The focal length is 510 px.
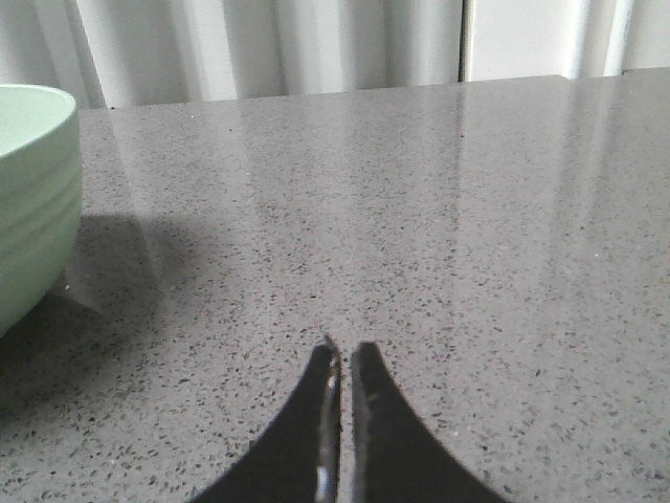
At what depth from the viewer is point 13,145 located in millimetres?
285

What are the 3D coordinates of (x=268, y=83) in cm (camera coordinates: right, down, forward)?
(-9.0, -20.0, 65.3)

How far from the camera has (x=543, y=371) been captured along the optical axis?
0.667 ft

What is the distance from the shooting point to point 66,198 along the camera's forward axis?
0.217 metres

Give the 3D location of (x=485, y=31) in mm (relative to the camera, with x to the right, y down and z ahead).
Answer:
(171, -244, 604)

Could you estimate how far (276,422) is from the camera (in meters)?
0.082

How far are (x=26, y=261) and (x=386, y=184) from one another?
240 millimetres

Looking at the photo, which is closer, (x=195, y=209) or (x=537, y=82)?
(x=195, y=209)

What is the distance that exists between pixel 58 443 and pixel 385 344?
0.428 feet

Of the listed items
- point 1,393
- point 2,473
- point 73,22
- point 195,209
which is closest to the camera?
point 2,473

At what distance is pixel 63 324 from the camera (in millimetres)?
250

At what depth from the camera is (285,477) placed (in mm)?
68

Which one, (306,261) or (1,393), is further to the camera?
(306,261)

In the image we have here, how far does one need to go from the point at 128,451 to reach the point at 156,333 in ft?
0.215

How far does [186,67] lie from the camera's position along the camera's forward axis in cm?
64.1

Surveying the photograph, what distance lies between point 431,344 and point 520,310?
0.048m

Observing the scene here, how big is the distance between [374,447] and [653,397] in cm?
16.1

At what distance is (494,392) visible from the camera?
0.196m

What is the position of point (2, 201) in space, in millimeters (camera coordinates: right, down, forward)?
(-118, -14, 181)

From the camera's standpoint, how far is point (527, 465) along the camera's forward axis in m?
0.168

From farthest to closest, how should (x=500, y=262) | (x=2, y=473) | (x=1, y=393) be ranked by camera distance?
(x=500, y=262)
(x=1, y=393)
(x=2, y=473)

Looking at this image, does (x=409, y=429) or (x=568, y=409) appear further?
(x=568, y=409)

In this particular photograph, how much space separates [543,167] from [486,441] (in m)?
0.264
